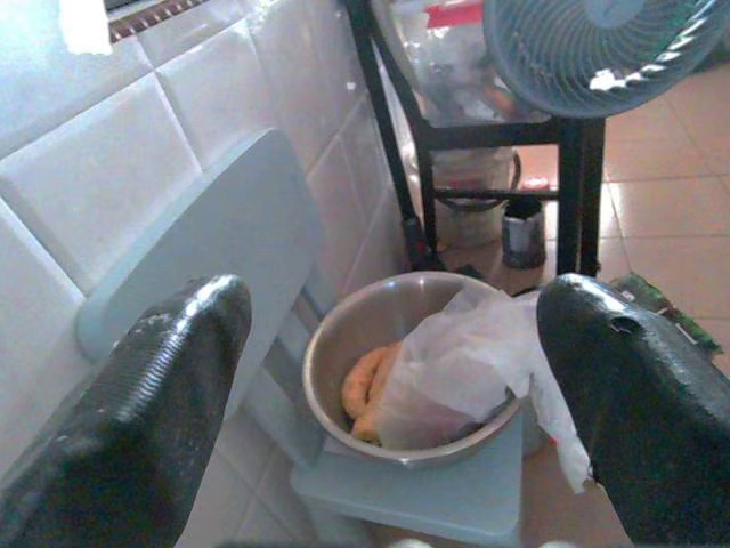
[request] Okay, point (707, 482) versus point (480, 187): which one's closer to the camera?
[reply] The nearer one is point (707, 482).
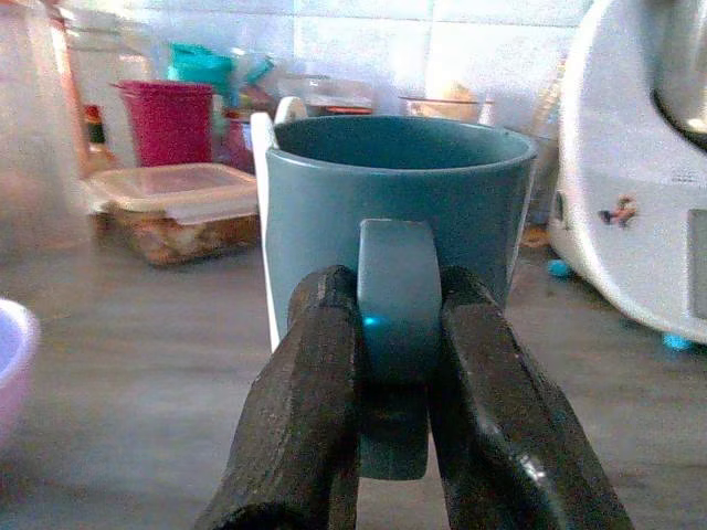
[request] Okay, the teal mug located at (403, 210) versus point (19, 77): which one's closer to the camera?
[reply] The nearer one is the teal mug located at (403, 210).
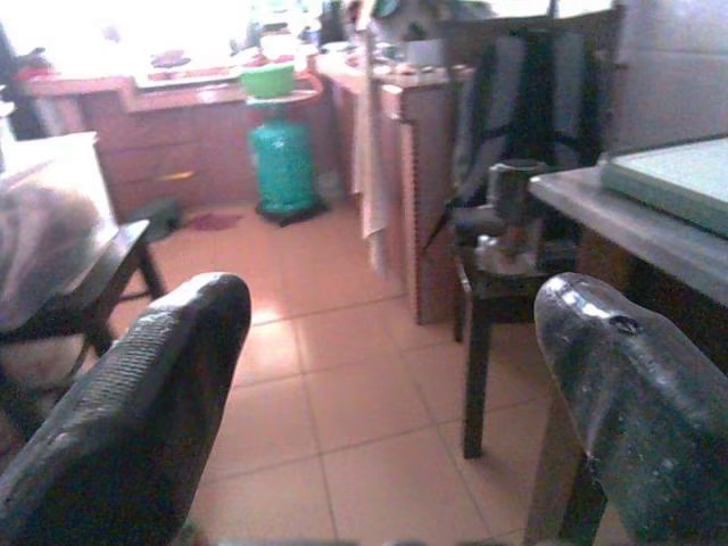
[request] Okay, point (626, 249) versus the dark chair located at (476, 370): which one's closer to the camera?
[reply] The nearer one is point (626, 249).
